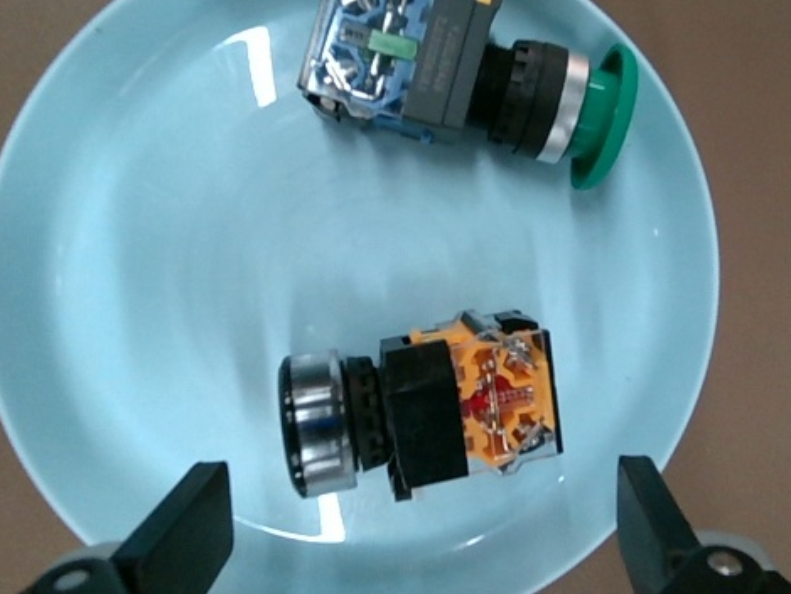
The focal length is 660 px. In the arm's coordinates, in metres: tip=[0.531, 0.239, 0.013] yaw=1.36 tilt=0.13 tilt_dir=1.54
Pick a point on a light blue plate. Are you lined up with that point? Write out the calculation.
Light blue plate: at (188, 230)
Going straight down, the gripper lands at: (428, 472)
Error right in the picture: about -0.060 m
Error up in the picture: about 0.061 m
Picture right, in the arm's axes = (cos(yaw), sin(yaw)) = (cos(1.36), sin(1.36)) = (0.209, 0.978)
Picture up, in the arm's axes = (-sin(yaw), cos(yaw)) = (-0.978, 0.209)
Move = error right * picture right + error up * picture up = -0.060 * (0.209, 0.978) + 0.061 * (-0.978, 0.209) = (-0.072, -0.046) m
Target = tip + move = (0.531, 0.239) + (-0.072, -0.046) = (0.459, 0.193) m
Distance to move = sqrt((-0.072)^2 + (-0.046)^2) = 0.085 m
Lined up (within 0.02 m)? 0.085 >= 0.02, so no
